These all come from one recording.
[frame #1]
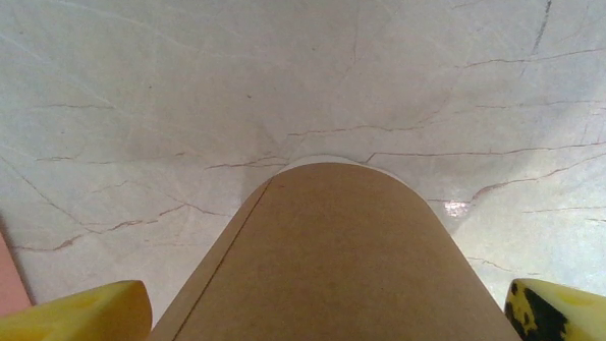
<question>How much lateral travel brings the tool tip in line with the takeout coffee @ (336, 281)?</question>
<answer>Right: 0.1 centimetres.</answer>
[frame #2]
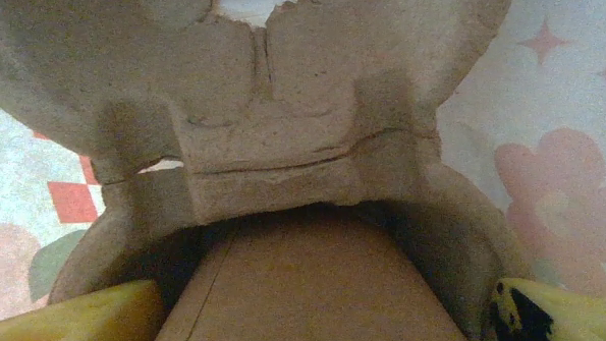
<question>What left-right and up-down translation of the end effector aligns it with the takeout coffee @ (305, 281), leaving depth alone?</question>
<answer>Left: 0.4 centimetres, then up: 1.8 centimetres.</answer>
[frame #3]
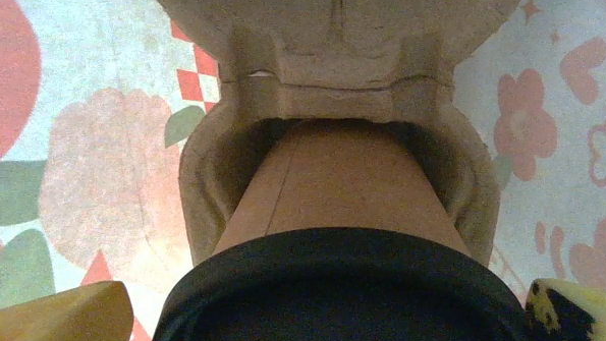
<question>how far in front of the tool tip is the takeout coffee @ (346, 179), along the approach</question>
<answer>About 2.4 centimetres.</answer>
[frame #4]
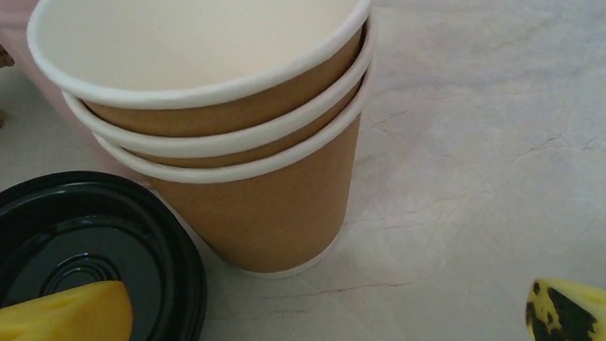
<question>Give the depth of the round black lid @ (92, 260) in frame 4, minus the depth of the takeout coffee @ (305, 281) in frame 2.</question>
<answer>7.7 centimetres.</answer>
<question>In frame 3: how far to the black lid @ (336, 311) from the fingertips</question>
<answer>About 2.1 centimetres.</answer>
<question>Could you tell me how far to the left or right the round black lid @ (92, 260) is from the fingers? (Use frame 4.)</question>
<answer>Left: 8.8 centimetres.</answer>
